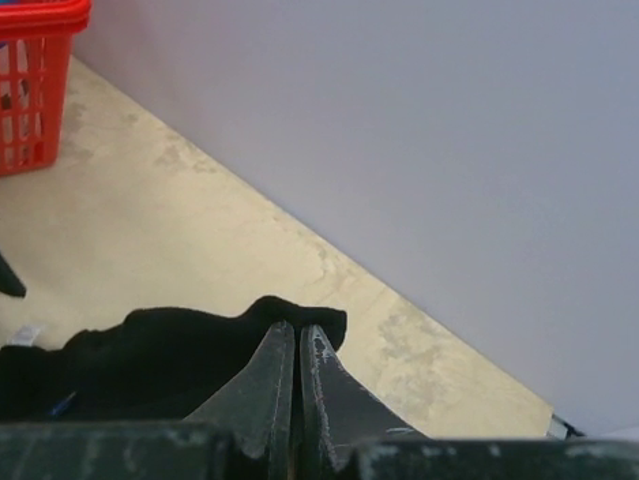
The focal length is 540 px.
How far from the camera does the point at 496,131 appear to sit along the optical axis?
18.88 inches

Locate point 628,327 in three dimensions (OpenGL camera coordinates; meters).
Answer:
(0.316, -0.090, -0.548)

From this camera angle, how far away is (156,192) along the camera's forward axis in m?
0.638

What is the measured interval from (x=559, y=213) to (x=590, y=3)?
0.611ft

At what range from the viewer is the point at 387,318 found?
66.7 centimetres

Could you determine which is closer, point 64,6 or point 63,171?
point 64,6

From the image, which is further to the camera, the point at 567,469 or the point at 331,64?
the point at 331,64

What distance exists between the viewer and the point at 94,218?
595 mm

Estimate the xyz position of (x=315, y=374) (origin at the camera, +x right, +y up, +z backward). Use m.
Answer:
(-0.001, -0.025, -0.100)

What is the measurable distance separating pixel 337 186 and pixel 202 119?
0.188m

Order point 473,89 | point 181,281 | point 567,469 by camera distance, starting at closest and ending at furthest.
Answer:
1. point 567,469
2. point 473,89
3. point 181,281

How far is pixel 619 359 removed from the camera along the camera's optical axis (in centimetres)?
58.1

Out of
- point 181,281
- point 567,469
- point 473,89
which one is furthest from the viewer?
point 181,281

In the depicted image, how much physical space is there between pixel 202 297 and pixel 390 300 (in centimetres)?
23.8

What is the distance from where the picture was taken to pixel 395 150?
0.549 meters

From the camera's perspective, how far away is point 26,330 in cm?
51.1

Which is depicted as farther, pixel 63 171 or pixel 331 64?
pixel 63 171

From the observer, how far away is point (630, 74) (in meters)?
0.398

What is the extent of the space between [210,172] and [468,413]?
43.5 centimetres

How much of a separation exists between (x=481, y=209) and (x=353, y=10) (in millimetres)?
225

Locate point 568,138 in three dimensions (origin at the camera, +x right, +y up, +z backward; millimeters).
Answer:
(205, 83, -451)

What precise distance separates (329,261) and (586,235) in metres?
0.295

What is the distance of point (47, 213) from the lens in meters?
0.578
